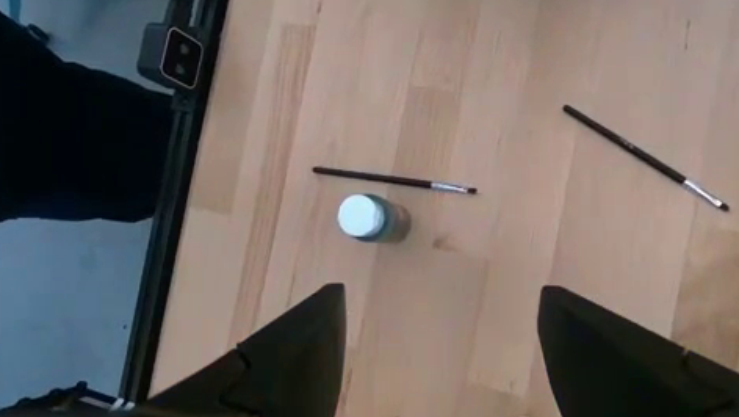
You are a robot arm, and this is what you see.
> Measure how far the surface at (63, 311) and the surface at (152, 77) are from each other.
1.398 m.
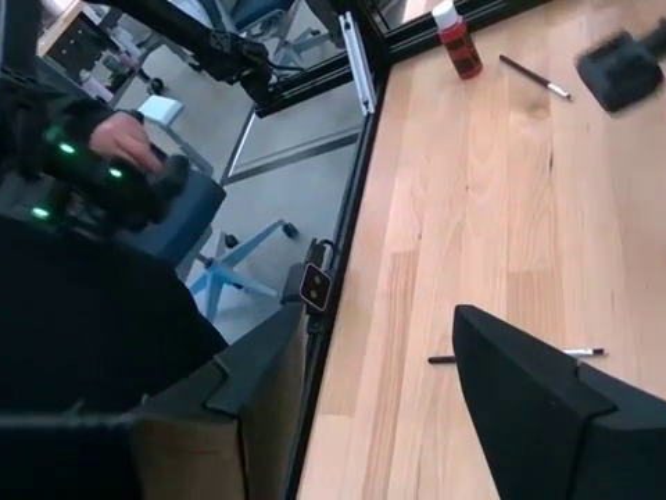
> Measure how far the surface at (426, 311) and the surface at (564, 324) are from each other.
0.126 m.
